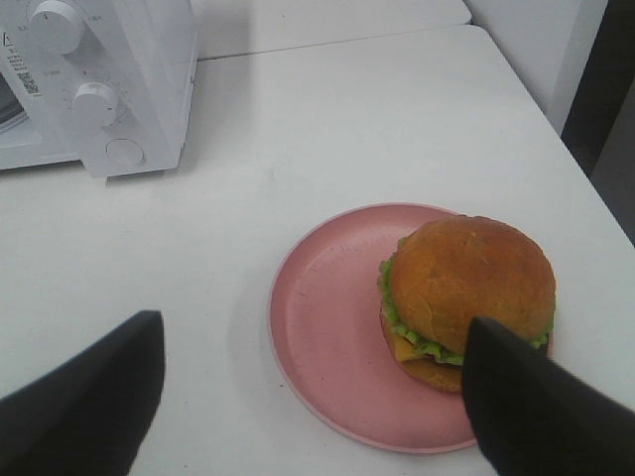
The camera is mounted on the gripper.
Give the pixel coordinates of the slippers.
No slippers visible
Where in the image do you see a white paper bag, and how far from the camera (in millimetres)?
Not found
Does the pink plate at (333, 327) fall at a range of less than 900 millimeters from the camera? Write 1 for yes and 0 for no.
1
